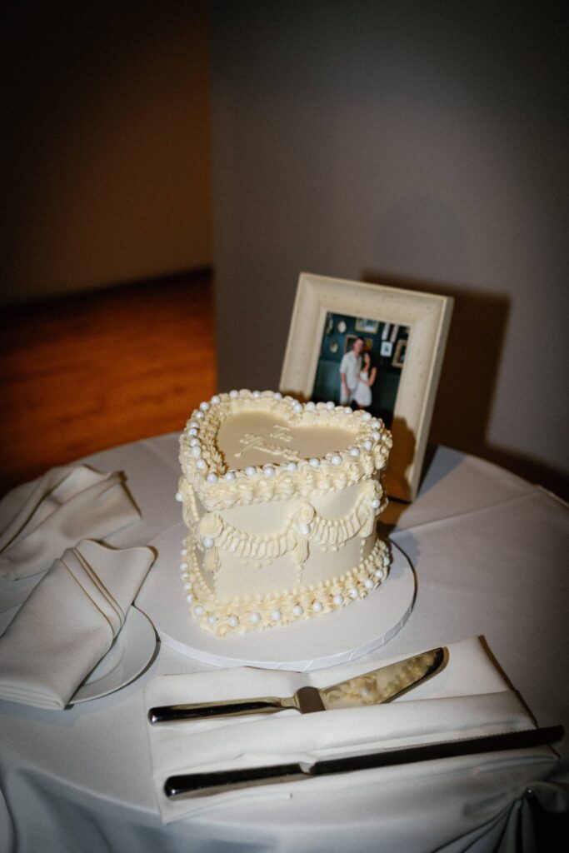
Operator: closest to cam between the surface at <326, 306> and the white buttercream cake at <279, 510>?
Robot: The white buttercream cake at <279, 510>
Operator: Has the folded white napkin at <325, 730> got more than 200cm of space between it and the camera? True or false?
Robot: False
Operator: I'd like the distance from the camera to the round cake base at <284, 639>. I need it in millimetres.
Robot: 959mm
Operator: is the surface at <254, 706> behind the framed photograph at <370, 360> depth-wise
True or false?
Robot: False
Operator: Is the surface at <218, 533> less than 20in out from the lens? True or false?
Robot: False
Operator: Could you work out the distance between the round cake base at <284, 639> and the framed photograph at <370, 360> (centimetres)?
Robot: 41.2cm
